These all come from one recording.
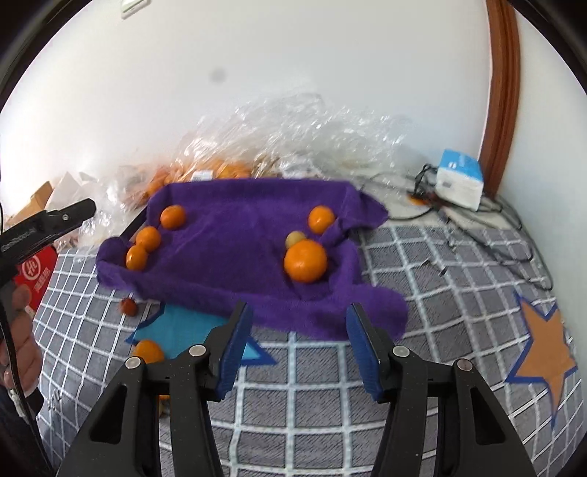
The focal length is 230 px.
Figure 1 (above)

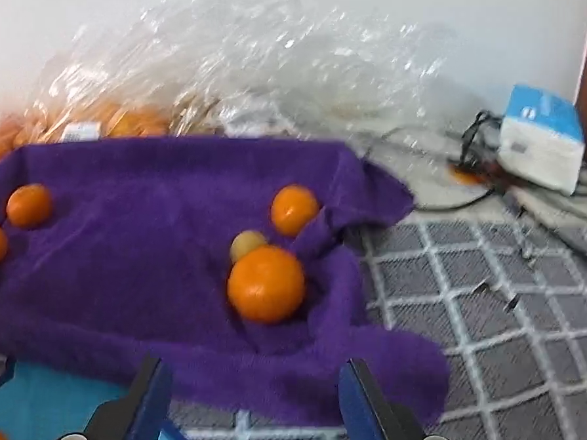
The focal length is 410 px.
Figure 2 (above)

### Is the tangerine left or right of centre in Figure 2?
left

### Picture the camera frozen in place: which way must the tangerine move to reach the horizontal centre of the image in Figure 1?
right

